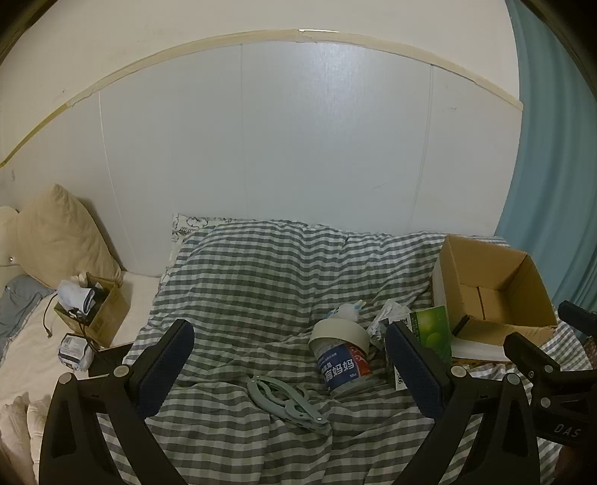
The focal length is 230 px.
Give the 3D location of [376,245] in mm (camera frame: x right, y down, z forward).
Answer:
(162, 6, 464)

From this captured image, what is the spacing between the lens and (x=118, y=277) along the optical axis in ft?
1.828

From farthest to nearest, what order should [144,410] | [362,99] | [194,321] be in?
[362,99] → [194,321] → [144,410]

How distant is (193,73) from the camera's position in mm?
348

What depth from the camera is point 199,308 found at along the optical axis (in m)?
0.347

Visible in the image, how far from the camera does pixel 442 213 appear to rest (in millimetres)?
503

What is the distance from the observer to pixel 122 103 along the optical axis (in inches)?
14.05

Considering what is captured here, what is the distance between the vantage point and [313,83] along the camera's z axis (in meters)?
0.372

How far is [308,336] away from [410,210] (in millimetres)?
377

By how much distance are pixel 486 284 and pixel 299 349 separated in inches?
15.89

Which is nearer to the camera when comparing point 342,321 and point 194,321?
point 342,321

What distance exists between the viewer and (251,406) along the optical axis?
0.673 feet

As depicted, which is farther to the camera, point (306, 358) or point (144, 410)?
point (306, 358)

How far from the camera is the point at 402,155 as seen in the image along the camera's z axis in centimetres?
44.0

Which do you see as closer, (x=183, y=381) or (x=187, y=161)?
(x=183, y=381)

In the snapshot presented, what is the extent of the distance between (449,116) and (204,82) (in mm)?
524

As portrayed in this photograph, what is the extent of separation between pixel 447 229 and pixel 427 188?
14.1 centimetres

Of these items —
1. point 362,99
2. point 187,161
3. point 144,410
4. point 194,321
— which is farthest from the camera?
point 187,161

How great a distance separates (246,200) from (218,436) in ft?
1.482

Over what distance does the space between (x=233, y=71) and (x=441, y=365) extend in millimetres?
513

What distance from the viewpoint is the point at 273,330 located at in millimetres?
345

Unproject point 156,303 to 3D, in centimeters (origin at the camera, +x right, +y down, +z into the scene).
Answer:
(-25.6, 10.8, 35.2)

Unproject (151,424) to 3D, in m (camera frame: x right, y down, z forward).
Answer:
(-0.146, 0.180, 0.142)
